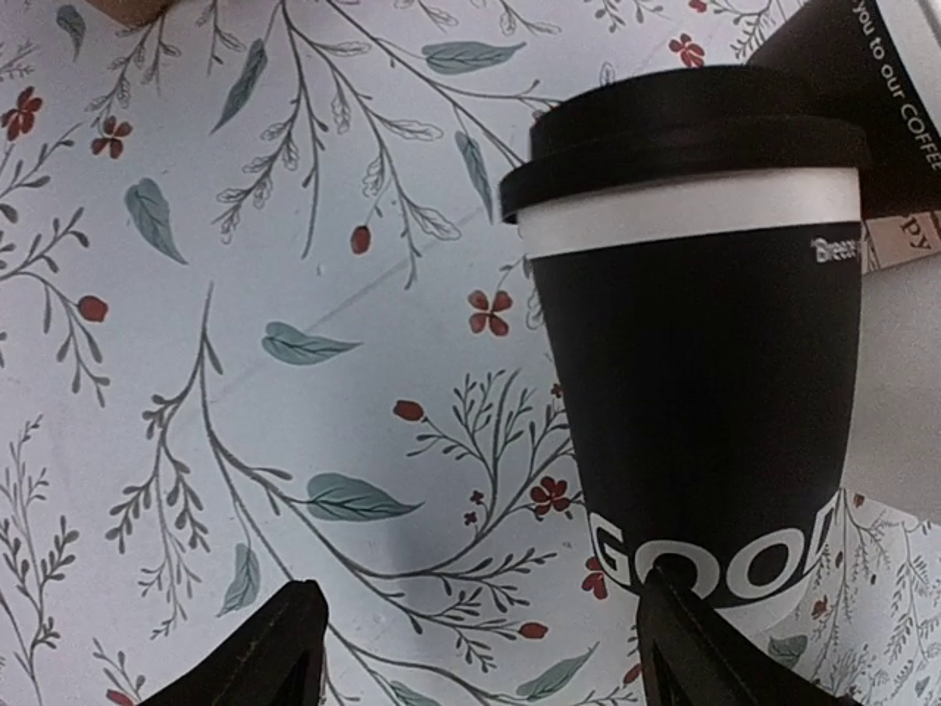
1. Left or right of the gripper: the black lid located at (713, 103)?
With the gripper as reference, the black lid located at (713, 103) sits to the right.
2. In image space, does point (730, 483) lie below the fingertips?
No.
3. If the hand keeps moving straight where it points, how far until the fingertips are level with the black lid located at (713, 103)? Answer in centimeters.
The black lid located at (713, 103) lies ahead of the gripper tips, along the gripper axis, by 0.9cm.
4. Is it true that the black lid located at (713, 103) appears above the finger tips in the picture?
Yes.
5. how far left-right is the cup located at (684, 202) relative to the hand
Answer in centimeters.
Measured sideways from the fingers, the position of the cup located at (684, 202) is 2.8cm to the right.
